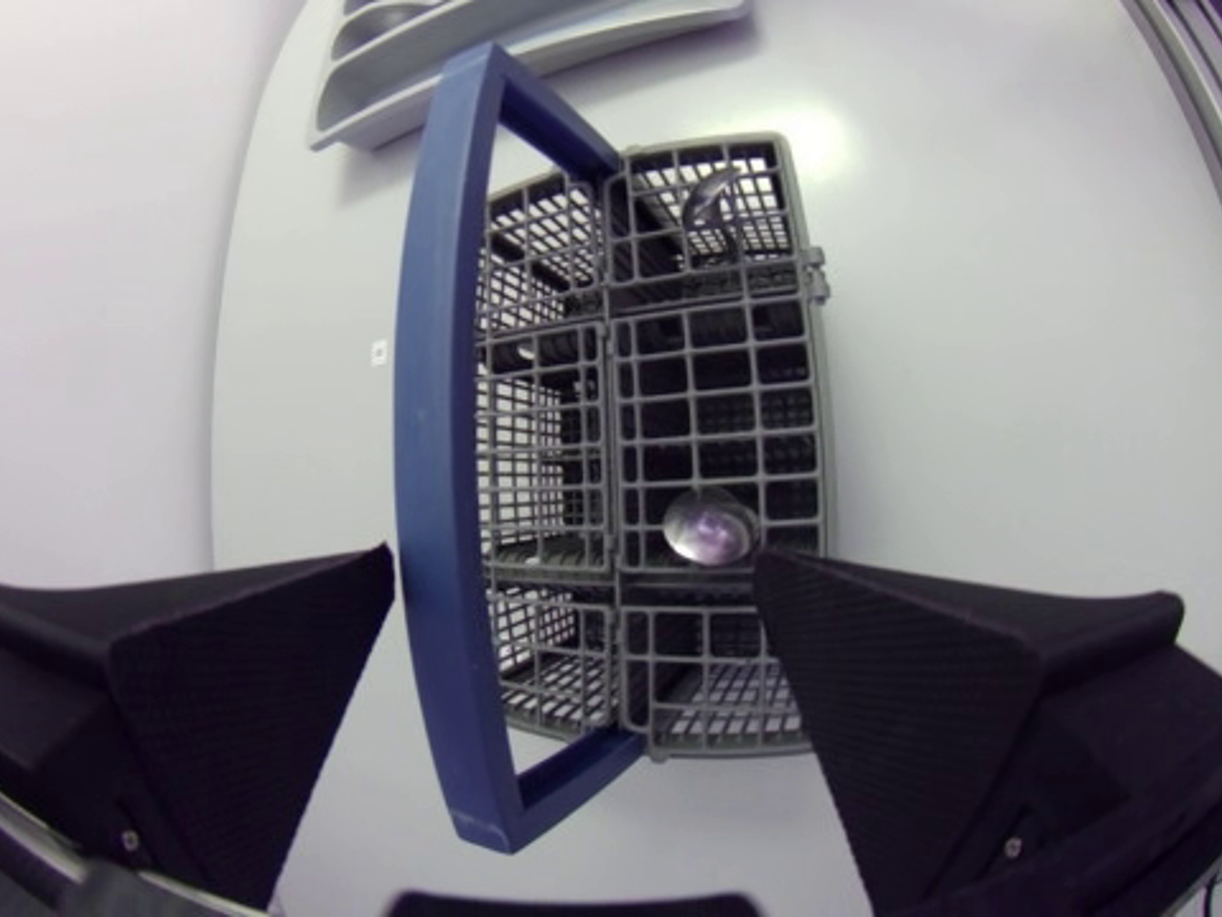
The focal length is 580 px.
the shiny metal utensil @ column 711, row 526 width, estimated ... 2.9 centimeters
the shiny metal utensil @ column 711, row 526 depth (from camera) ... 17.2 centimeters
